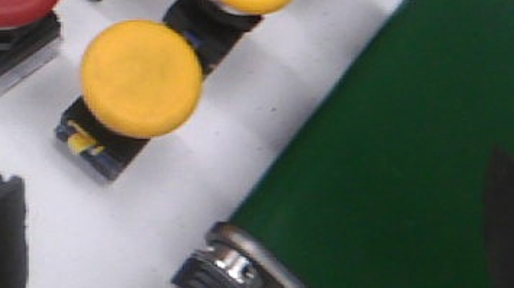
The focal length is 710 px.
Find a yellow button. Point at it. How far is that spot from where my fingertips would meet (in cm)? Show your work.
Where the fingertips would meet: pixel (252, 260), depth ~ 11.6 cm
Yellow button: pixel (142, 71), depth ~ 22.2 cm
Ahead = object depth - fingertip depth = 22.2 - 11.6 = 10.6 cm
Right of the fingertips ~ -3.5 cm
Down from the fingertips ~ -2.9 cm
Total distance = sqrt(ahead**2 + right**2 + down**2) = sqrt(10.6**2 + (-3.5)**2 + (-2.9)**2) = 11.5 cm
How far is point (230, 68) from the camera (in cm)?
31.4
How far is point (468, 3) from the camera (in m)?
0.28
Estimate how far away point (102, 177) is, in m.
0.28
